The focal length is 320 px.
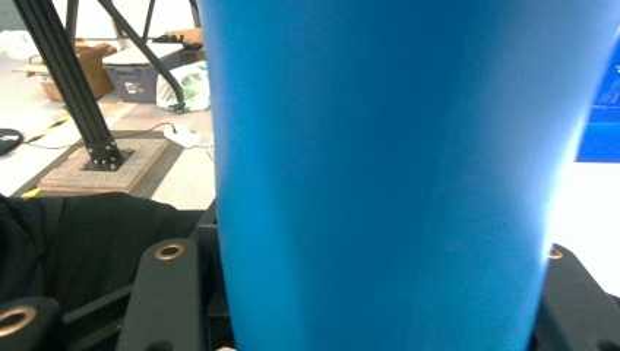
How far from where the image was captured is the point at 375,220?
0.049 metres

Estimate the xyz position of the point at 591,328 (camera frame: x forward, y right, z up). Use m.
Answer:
(0.060, 0.053, -0.029)

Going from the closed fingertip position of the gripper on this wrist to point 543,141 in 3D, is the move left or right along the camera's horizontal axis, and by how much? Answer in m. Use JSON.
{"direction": "right", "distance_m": 0.025}

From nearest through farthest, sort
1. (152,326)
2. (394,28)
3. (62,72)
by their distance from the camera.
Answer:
1. (394,28)
2. (152,326)
3. (62,72)

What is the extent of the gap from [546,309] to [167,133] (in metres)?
2.609

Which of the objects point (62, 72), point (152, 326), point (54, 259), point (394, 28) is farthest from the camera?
point (62, 72)

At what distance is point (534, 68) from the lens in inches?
1.61

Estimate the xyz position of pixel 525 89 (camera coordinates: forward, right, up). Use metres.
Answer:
(0.042, 0.029, 0.011)

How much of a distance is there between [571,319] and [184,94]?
10.620 feet

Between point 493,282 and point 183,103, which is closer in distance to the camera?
point 493,282

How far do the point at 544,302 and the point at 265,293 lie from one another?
5.8 cm

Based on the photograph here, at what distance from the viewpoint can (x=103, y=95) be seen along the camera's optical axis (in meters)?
3.267

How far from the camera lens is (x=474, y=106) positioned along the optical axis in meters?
0.042

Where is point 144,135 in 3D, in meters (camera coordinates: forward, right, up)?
(2.371, -1.240, 0.299)

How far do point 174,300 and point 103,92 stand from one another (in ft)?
12.749

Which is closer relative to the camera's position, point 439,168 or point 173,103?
point 439,168

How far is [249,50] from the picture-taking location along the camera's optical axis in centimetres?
4.5

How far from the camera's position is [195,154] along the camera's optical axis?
2110mm

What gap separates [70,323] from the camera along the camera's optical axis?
7.0 cm

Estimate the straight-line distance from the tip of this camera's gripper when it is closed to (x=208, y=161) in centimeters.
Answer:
202.1

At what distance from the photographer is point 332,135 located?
4.5 centimetres

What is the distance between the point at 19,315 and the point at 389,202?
7.5 centimetres

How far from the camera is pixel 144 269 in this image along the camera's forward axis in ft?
0.255

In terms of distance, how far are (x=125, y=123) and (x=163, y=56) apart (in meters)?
0.870

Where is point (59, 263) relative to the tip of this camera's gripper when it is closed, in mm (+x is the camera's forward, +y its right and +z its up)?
(196, -254, -80)

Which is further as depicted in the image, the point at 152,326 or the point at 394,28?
the point at 152,326

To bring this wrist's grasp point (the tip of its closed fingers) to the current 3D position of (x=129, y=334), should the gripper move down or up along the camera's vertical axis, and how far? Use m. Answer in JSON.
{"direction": "down", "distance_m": 0.023}
